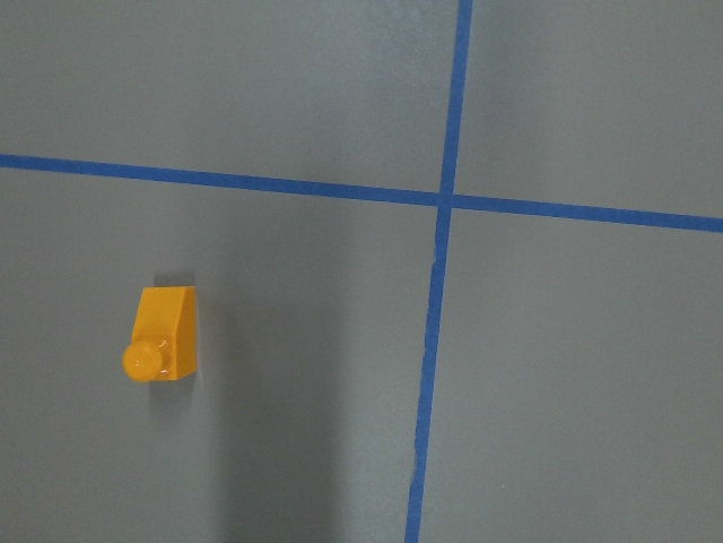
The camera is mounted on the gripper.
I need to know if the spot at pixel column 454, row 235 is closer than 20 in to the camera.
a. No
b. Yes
b

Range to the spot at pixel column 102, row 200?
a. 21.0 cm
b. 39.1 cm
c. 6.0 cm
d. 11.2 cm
b

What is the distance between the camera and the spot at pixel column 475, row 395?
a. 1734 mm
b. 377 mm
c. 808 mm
b

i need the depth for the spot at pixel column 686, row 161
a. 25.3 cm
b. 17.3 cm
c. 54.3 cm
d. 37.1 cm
d

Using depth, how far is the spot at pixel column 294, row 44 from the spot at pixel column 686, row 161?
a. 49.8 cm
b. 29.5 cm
b

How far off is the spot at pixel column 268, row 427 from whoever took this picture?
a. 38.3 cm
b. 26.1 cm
a

